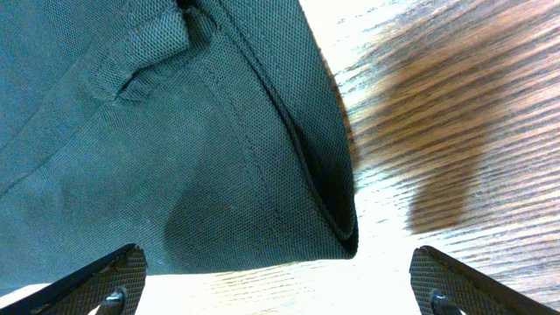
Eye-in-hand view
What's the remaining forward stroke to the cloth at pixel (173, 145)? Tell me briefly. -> The axial distance from the jaws to the cloth at pixel (173, 145) is 37 mm.
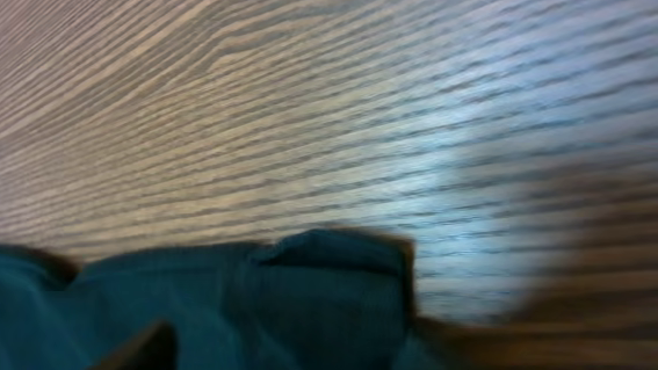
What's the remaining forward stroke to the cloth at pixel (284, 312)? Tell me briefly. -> The axial distance from the jaws to the cloth at pixel (284, 312) is 18 mm.
